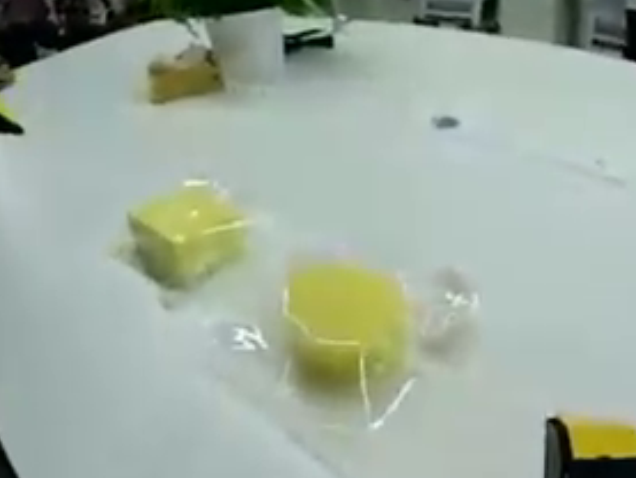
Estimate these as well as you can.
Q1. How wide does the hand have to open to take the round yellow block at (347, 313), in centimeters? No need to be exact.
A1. 7 centimeters.

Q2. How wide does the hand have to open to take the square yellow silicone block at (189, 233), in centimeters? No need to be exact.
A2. 10 centimeters.

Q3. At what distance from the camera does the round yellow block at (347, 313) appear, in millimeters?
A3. 282 millimeters.

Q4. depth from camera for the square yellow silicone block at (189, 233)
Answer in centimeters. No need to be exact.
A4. 38 centimeters.

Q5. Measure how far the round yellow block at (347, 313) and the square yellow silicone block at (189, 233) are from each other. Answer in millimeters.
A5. 152 millimeters.

